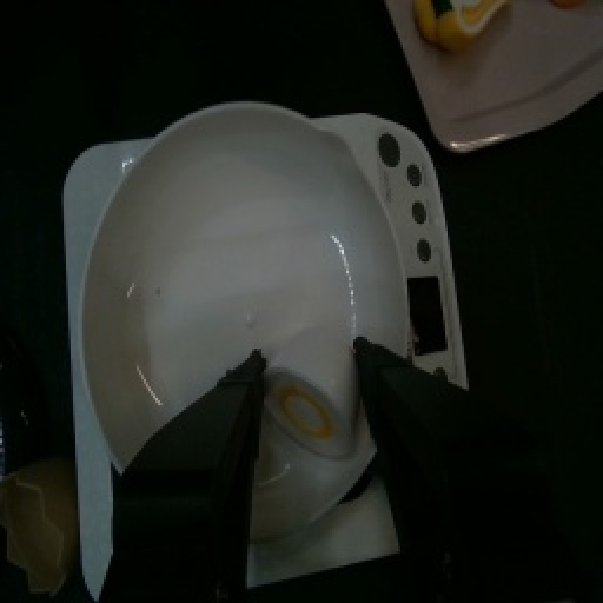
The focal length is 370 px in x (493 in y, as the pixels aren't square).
The surface at column 100, row 170 is at a depth of 0.163 meters.
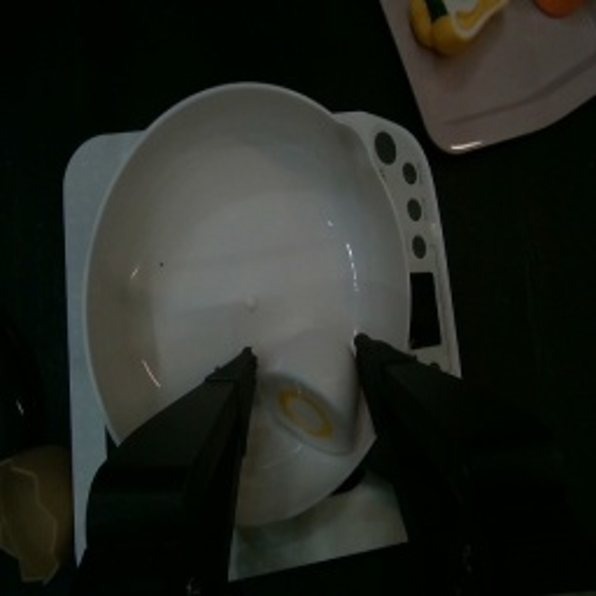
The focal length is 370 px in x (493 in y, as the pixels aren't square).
The surface at column 504, row 157 is at a depth of 0.220 meters.
